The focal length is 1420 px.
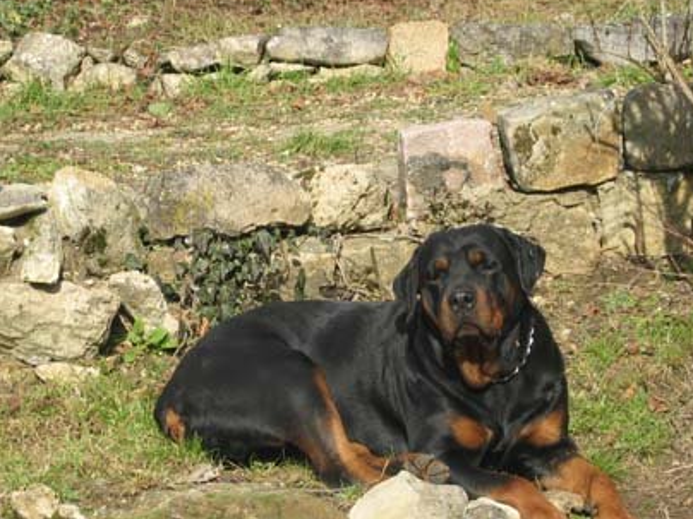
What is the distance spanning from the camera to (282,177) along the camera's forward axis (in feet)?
23.3

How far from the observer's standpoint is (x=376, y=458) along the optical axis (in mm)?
5572

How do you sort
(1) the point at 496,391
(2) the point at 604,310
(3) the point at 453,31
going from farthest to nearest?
(3) the point at 453,31 > (2) the point at 604,310 > (1) the point at 496,391

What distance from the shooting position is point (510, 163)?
7.26m

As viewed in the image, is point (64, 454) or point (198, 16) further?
point (198, 16)

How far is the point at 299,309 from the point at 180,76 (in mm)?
3961

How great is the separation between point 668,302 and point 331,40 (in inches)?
146

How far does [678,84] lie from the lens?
6159 millimetres

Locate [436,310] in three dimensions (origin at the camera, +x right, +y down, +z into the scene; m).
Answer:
(0.34, 0.19, 5.35)

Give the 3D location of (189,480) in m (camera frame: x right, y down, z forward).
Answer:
(-0.62, 0.87, 5.55)

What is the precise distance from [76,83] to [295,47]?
1522 mm

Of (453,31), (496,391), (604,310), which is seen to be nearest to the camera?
(496,391)

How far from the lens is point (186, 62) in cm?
977

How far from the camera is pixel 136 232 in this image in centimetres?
701

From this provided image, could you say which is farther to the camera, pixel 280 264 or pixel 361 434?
pixel 280 264

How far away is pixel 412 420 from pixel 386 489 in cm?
54

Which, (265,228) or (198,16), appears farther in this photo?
(198,16)

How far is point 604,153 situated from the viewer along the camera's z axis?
23.8 feet

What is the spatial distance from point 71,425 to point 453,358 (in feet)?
5.77

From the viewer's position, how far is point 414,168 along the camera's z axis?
7.22m

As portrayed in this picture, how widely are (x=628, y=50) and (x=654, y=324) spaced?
8.33 feet

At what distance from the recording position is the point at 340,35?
974cm

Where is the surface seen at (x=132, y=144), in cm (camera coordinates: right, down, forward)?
(-127, -68, 845)
